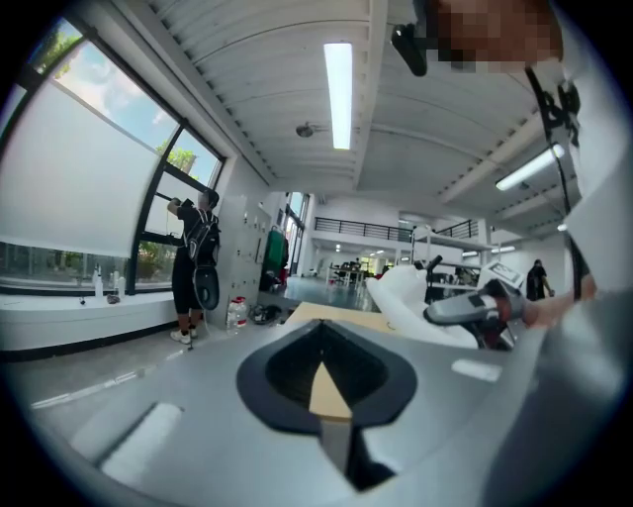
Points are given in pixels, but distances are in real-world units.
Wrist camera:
How long would a straight line from pixel (433, 146) to pixel (191, 165) be? 3.28 m.
Tell me which of pixel (404, 172) and pixel (194, 197) is more distant from the lens. Pixel (404, 172).
Depth estimate for pixel (223, 269), please. 1.71 m.
Estimate depth: pixel (433, 146). 1.46 m.
Which is more close to camera, pixel (252, 324) or pixel (191, 165)? Pixel (191, 165).
What's the range from the camera to pixel (419, 167)? 1.98 m.
Any idea how far pixel (252, 324) is from pixel (223, 269)? 0.99 m.
Roughly how far is pixel (419, 167) from pixel (194, 197) in the actual scene? 3.44 m.
